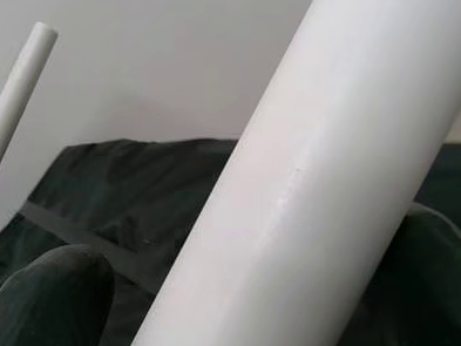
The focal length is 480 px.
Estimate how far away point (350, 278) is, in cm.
7.6
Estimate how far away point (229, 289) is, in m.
0.075
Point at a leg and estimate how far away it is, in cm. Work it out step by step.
Location: (292, 223)
Endpoints: (229, 161), (387, 245)
Apparent span = √((387 − 229)² + (245 − 161)²) = 179 px
Physical span ≈ 3.0 cm
Depth = focal length × physical span ÷ apparent span = 480 × 3.0 ÷ 179 = 8.0 cm
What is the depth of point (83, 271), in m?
0.086
